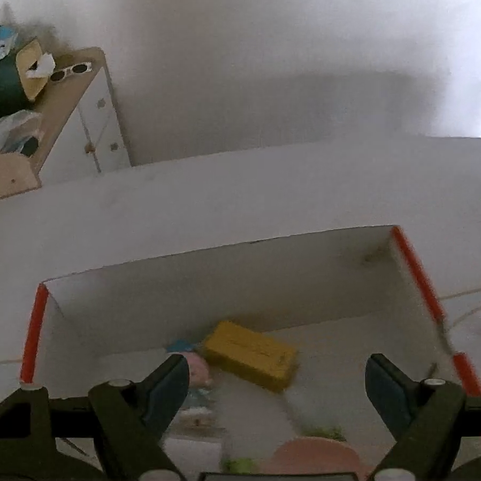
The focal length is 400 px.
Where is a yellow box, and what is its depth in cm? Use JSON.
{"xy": [250, 355], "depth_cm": 30.5}
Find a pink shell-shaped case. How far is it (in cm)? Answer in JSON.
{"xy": [314, 456], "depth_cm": 25.6}
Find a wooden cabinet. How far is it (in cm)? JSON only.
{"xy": [79, 124], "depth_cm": 74.2}
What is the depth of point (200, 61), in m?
1.017
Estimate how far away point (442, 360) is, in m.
0.233
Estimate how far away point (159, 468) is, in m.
0.065
